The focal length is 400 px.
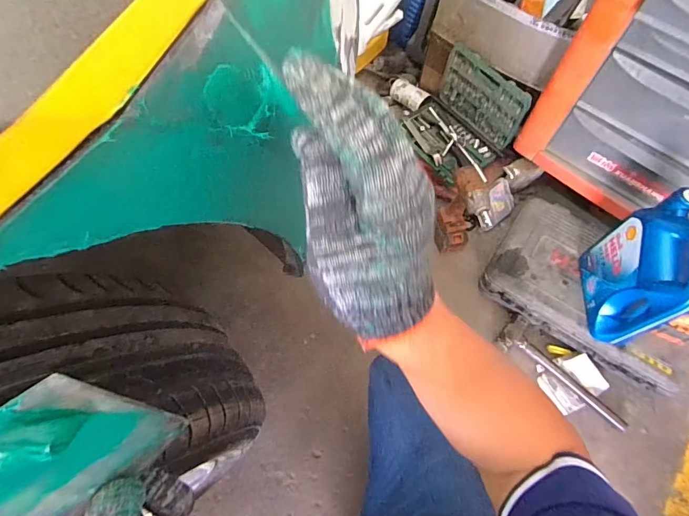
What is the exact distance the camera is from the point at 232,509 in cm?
78.4

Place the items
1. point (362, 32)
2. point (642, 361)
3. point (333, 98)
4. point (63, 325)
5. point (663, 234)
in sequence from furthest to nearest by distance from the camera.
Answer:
1. point (362, 32)
2. point (642, 361)
3. point (663, 234)
4. point (63, 325)
5. point (333, 98)

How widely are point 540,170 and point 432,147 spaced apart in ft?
1.01

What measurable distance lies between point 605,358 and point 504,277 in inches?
10.97

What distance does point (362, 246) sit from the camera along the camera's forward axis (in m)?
0.20

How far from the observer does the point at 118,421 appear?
0.698ft

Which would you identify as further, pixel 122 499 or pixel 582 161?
pixel 582 161

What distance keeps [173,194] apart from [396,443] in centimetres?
55.3

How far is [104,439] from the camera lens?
0.692ft

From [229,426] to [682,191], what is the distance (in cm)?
89.6

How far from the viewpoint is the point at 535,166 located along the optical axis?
113.1 centimetres

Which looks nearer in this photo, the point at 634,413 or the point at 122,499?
the point at 122,499

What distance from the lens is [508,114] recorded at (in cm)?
110.6

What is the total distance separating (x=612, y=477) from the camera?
0.86 m

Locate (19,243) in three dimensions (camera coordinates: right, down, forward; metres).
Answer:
(-0.124, -0.006, 0.154)

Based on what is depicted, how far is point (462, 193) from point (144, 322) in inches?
30.33

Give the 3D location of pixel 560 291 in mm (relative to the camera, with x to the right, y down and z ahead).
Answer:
(516, 81, 961)

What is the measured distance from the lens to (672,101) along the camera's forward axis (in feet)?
2.57

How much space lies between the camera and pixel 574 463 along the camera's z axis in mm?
286

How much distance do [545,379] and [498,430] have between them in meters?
0.78

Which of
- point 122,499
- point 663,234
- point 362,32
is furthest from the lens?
point 362,32

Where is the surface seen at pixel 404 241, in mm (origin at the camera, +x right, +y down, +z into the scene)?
(29, -8, 196)
